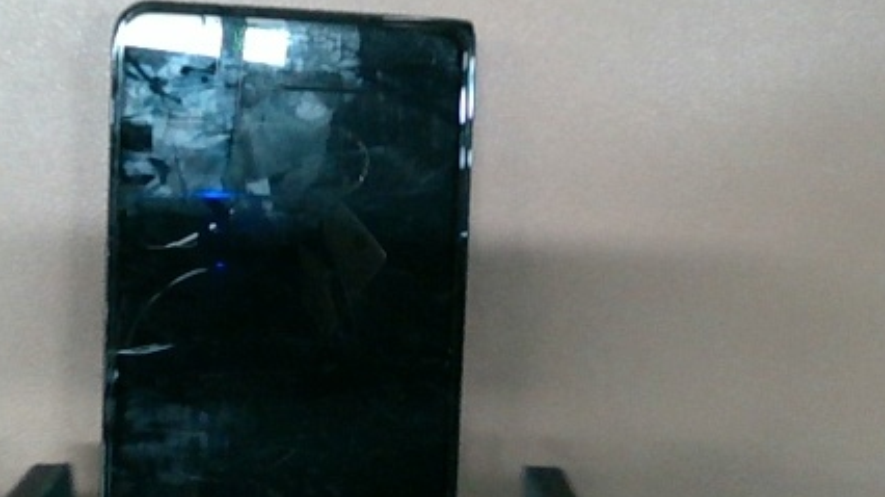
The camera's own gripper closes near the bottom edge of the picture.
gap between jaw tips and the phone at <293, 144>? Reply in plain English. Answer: The phone at <293, 144> is located 3 inches from the end effector's fingertips.
